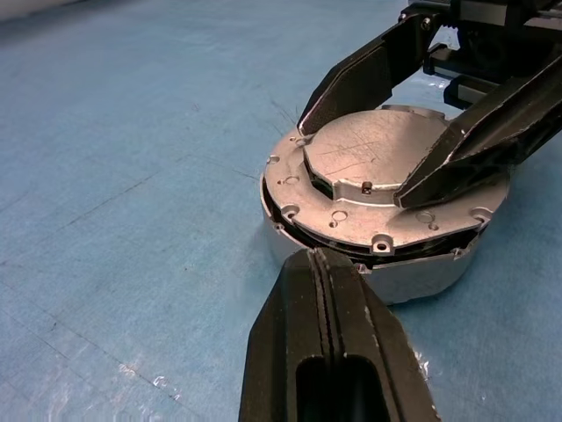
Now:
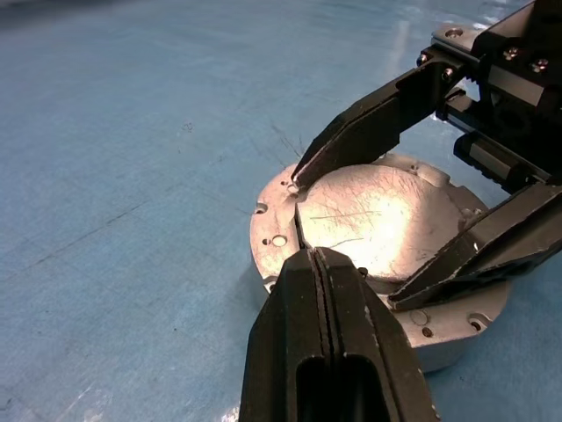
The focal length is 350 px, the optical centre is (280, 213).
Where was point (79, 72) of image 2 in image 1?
[96, 67]
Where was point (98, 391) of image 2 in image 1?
[124, 316]
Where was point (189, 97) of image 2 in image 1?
[194, 81]
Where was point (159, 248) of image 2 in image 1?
[171, 207]
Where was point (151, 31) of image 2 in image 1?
[158, 26]
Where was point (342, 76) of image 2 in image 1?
[338, 53]
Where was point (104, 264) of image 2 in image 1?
[125, 222]
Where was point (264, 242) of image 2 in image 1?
moved
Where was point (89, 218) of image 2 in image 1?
[110, 187]
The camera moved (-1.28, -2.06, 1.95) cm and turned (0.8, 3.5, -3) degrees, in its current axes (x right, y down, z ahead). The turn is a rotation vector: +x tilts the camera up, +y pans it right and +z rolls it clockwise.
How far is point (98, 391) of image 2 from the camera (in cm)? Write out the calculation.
In image 1: (124, 316)
Lens distortion: small
Corrected for the turn = (124, 316) rotated by (-0.8, -3.5, 3) degrees = (91, 315)
Shift in y = 315 - 391 = -76 px
Pixels from centre = 315 - 213 = 102 px
Depth = (focal length · move down - pixels from centre · move ahead) / shift = (350 · (-2.06) - 102 · 1.95) / (-76) = (-721 - 198.9) / (-76) = -919.9 / (-76) = 12.1 cm
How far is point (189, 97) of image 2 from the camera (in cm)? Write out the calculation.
In image 1: (194, 81)
Lens distortion: small
Corrected for the turn = (194, 81) rotated by (-0.8, -3.5, 3) degrees = (179, 80)
Shift in y = 80 - 97 = -17 px
Pixels from centre = 80 - 213 = -133 px
Depth = (focal length · move down - pixels from centre · move ahead) / shift = (350 · (-2.06) - (-133) · 1.95) / (-17) = (-721 - (-259.35)) / (-17) = -461.65 / (-17) = 27.2 cm
